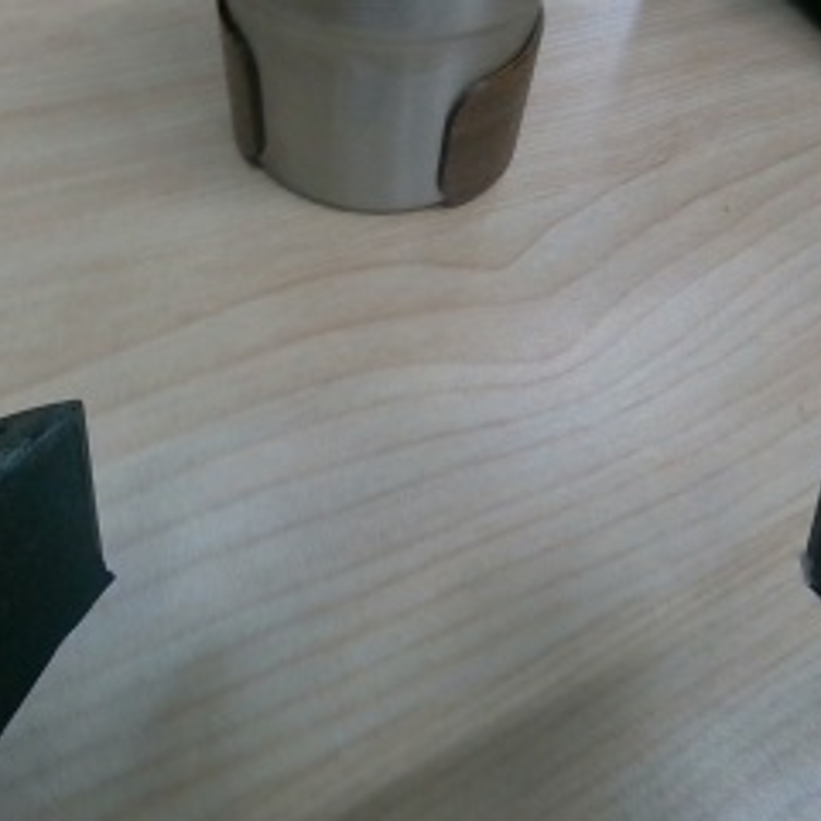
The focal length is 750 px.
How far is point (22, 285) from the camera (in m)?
0.155
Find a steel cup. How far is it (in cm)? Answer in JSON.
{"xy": [381, 94], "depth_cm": 14.2}
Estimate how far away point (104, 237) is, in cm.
16.3
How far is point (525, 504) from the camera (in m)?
0.136
